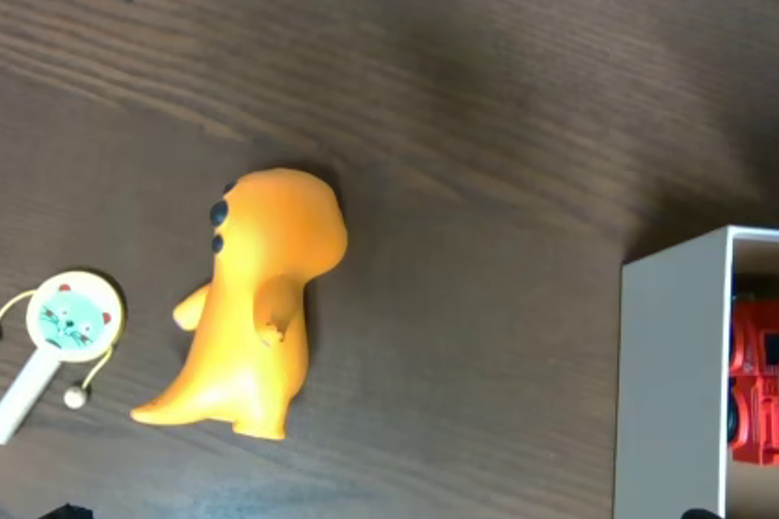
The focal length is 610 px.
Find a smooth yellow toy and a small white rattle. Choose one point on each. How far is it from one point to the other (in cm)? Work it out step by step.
Smooth yellow toy: pixel (279, 244), depth ~ 29.3 cm
Small white rattle: pixel (77, 306), depth ~ 33.3 cm
Gap in the image plane ~ 12.2 cm
Depth gap = 33.3 - 29.3 = 4.0 cm
Total distance = sqrt(gap in the image plane**2 + depth gap**2) = sqrt(12.2**2 + 4.0**2) = 12.8 cm
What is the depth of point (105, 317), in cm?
33.5
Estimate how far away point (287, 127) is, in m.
0.360
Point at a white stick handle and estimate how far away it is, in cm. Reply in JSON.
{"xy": [39, 371], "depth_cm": 32.7}
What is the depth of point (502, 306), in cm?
36.3
